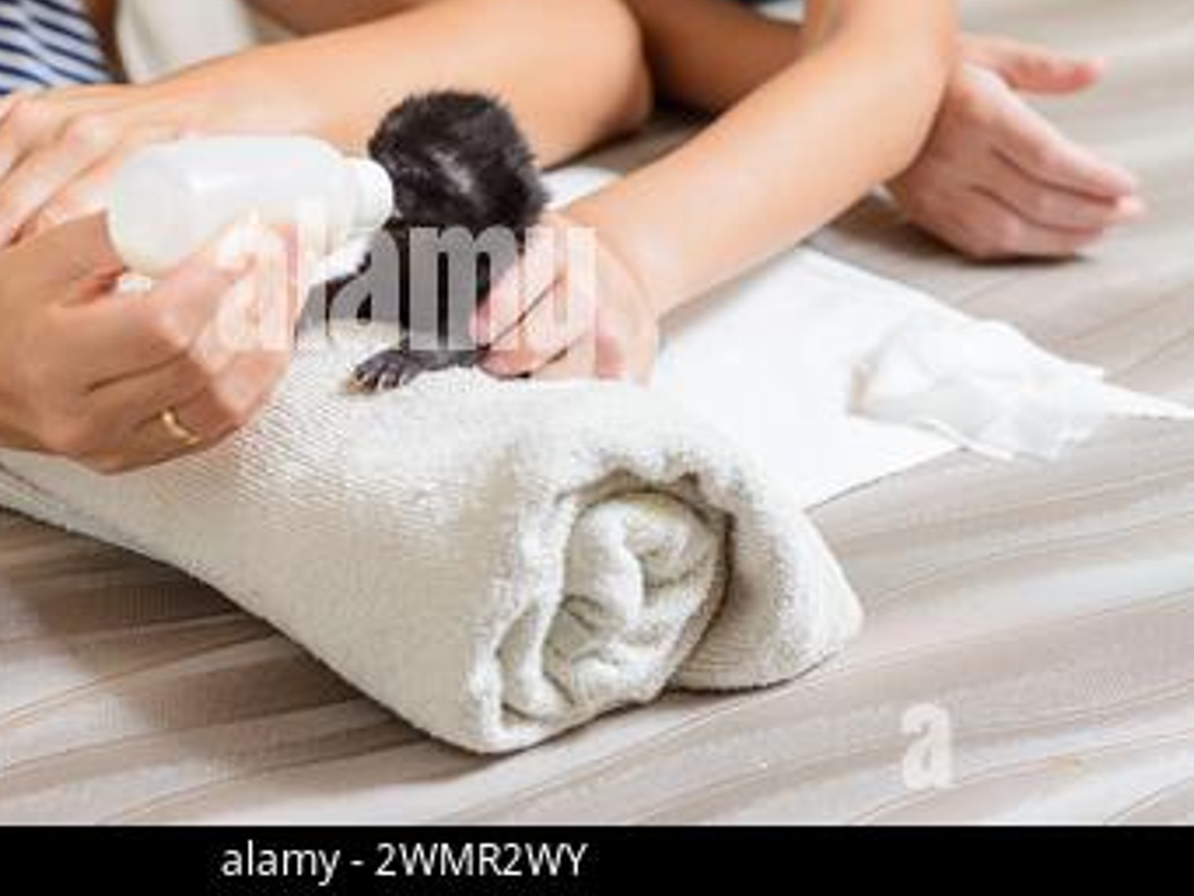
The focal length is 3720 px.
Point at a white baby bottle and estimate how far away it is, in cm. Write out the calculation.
Location: (236, 190)
Edges: (110, 208), (390, 183)
Size in the image = sqrt((390 - 110)^2 + (208 - 183)^2) = 281 px
Physical size ≈ 9.7 cm
Depth = focal length * physical size / size in the image = 3720 * 9.7 / 281 = 128.4 cm
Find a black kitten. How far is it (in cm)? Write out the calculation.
Location: (446, 225)
Edges: (407, 383), (474, 96)
Size in the image = sqrt((474 - 407)^2 + (383 - 96)^2) = 295 px
Physical size ≈ 11.4 cm
Depth = focal length * physical size / size in the image = 3720 * 11.4 / 295 = 143.8 cm
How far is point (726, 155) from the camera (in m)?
1.735
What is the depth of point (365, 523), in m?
1.365
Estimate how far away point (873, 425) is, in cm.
160.5
